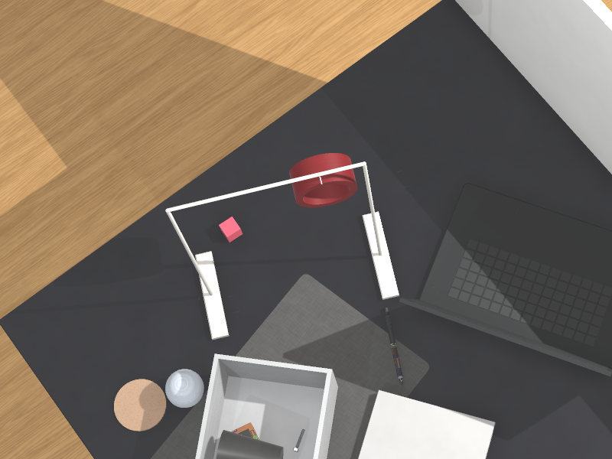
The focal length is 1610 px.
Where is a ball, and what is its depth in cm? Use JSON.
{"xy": [184, 388], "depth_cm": 274.6}
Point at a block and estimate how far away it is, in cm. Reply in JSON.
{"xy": [230, 229], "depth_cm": 287.4}
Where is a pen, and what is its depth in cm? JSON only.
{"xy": [393, 344], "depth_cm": 279.3}
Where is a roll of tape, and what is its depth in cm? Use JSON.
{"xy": [330, 182], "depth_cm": 248.7}
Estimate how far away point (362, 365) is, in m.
2.80
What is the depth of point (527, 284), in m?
2.80
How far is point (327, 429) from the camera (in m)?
2.70
